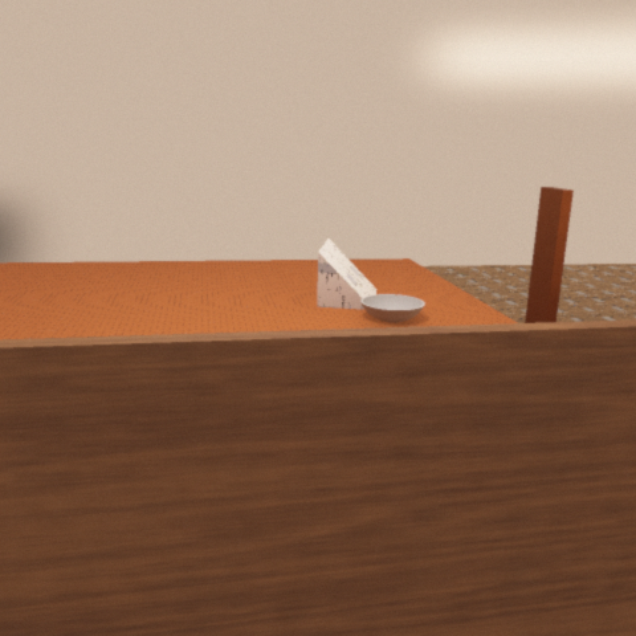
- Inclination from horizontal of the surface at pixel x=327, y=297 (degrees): 90
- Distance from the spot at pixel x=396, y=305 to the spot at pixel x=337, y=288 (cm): 10
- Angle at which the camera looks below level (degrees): 16
